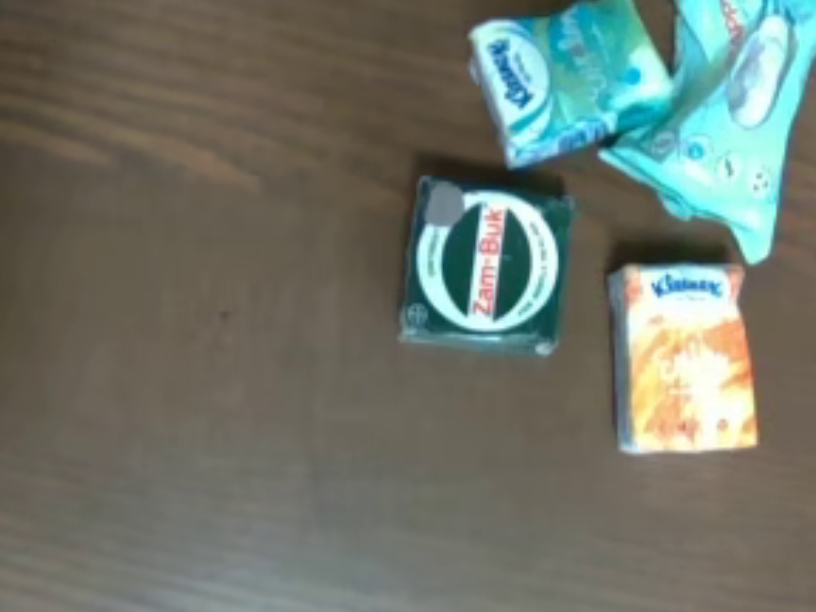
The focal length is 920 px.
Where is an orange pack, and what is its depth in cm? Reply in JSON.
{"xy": [689, 355], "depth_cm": 35.7}
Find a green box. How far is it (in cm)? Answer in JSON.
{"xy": [488, 264], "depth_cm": 36.1}
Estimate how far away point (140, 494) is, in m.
0.367
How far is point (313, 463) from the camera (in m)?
0.374
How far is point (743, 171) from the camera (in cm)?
36.5
